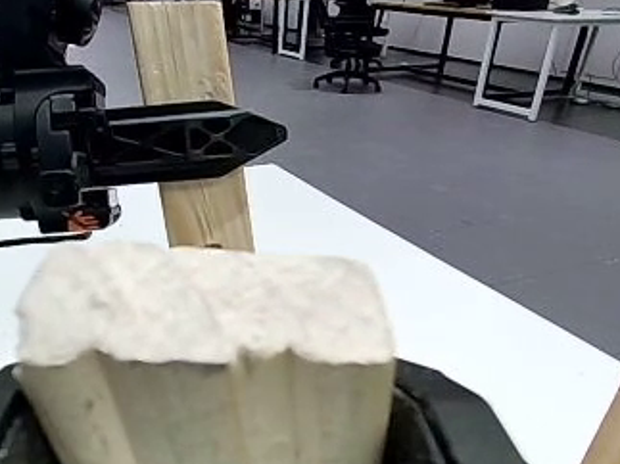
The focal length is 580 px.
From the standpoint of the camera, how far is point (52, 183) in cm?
21.8

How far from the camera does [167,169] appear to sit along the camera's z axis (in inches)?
9.17

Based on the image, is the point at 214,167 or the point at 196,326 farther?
the point at 214,167

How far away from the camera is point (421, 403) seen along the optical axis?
0.073m

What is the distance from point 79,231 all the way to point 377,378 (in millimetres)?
199

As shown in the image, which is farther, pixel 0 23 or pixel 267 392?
pixel 0 23

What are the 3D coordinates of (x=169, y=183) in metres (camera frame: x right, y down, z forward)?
(-0.058, -0.020, 0.239)

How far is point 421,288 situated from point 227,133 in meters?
0.388

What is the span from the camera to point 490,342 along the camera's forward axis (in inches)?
19.86

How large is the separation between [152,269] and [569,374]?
1.523 ft

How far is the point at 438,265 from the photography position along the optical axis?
2.095 ft

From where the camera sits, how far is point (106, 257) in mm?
72

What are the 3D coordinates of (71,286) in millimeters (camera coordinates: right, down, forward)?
(-29, 6, 68)

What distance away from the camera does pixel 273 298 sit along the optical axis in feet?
0.232

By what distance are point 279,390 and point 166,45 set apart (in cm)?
19.8

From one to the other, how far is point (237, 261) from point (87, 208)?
0.174 meters

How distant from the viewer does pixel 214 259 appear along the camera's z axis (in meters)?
0.075

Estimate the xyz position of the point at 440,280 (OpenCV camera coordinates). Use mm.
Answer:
(128, 51, 602)

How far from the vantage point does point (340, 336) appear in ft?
0.221

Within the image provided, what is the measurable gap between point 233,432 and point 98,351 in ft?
0.063

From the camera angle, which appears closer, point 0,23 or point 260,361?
point 260,361
